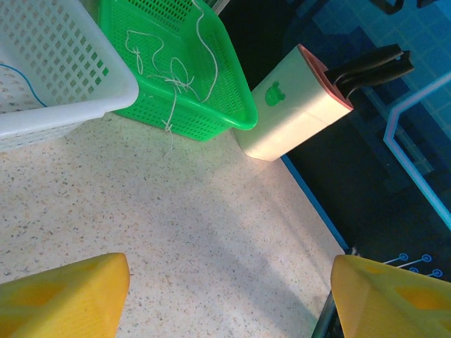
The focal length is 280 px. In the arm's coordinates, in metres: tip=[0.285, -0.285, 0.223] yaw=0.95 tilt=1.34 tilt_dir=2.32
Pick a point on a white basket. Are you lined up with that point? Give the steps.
White basket: pixel (52, 41)
Where the gripper would land if lowered straight down: below the picture
Offset right in the picture ≈ -0.135 m
Offset up in the picture ≈ 0.264 m
Picture right, in the arm's axes = (cos(yaw), sin(yaw)) = (cos(0.95), sin(0.95)) = (0.582, 0.813)
Picture up, in the arm's axes = (-sin(yaw), cos(yaw)) = (-0.813, 0.582)
Move = offset right * picture right + offset up * picture up = -0.135 * (0.582, 0.813) + 0.264 * (-0.813, 0.582) = (-0.293, 0.044) m
New position = tip + move = (0.285, -0.285) + (-0.293, 0.044) = (-0.008, -0.241) m
Distance to move = sqrt((-0.293)^2 + 0.044^2) = 0.296 m
Lined up (within 0.02 m)? 0.296 >= 0.02, so no
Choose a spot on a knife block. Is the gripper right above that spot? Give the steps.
Knife block: pixel (298, 102)
Where the gripper would land if lowered straight down: below the picture
Offset right in the picture ≈ 0.198 m
Offset up in the picture ≈ 0.381 m
Picture right, in the arm's axes = (cos(yaw), sin(yaw)) = (cos(0.95), sin(0.95)) = (0.582, 0.813)
Picture up, in the arm's axes = (-sin(yaw), cos(yaw)) = (-0.813, 0.582)
Move = offset right * picture right + offset up * picture up = 0.198 * (0.582, 0.813) + 0.381 * (-0.813, 0.582) = (-0.195, 0.383) m
New position = tip + move = (0.285, -0.285) + (-0.195, 0.383) = (0.090, 0.098) m
Distance to move = sqrt((-0.195)^2 + 0.383^2) = 0.430 m
Lined up (within 0.02 m)? 0.430 >= 0.02, so no
